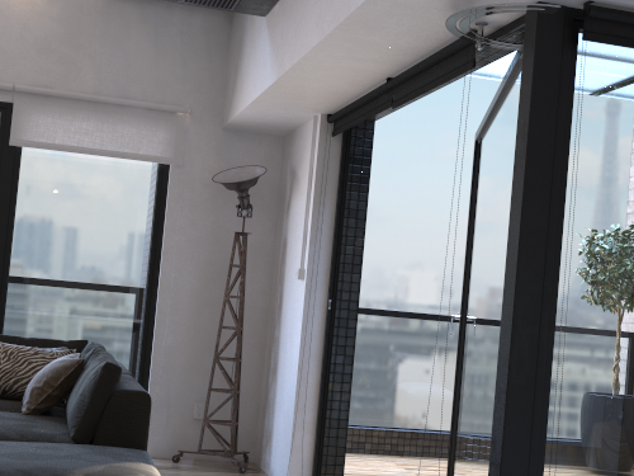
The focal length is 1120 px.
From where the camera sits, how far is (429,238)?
44.3 m

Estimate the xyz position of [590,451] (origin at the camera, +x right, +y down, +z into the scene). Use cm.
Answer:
(91, 71, 370)

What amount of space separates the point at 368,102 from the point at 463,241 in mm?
39077

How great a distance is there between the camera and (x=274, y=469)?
21.0 ft

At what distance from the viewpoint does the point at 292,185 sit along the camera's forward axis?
6.72m

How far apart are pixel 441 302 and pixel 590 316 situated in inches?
1599

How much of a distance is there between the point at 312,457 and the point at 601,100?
3008 mm

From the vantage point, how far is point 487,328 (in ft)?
15.4

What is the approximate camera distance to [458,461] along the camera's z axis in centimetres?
562

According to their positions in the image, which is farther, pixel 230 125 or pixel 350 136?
pixel 230 125

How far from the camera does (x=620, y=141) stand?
12.4 ft

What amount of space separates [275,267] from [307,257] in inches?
33.6

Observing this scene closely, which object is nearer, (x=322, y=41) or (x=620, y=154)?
(x=620, y=154)

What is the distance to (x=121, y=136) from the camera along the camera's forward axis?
6.88 metres

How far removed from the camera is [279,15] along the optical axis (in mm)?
5455

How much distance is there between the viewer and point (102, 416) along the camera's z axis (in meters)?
4.65

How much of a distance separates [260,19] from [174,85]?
3.81 ft

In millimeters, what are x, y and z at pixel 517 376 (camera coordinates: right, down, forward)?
(649, 447, 3604)

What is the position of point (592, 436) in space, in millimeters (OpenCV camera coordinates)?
(918, 659, 3702)

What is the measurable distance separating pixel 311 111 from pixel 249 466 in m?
2.23

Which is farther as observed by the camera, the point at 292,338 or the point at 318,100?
the point at 292,338

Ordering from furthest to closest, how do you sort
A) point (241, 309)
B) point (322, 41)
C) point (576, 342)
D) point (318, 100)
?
point (241, 309) > point (318, 100) > point (322, 41) > point (576, 342)

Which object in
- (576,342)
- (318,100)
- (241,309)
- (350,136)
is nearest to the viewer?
(576,342)
